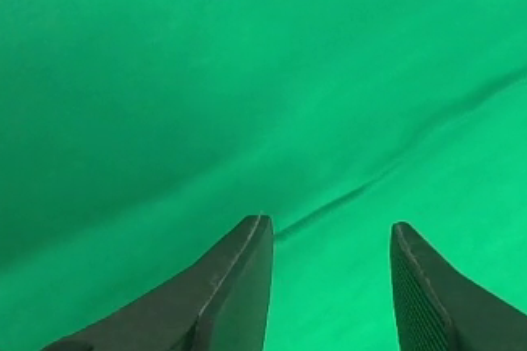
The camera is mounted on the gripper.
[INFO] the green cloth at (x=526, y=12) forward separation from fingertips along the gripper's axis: 0.09 m
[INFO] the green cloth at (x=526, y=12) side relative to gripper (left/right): right
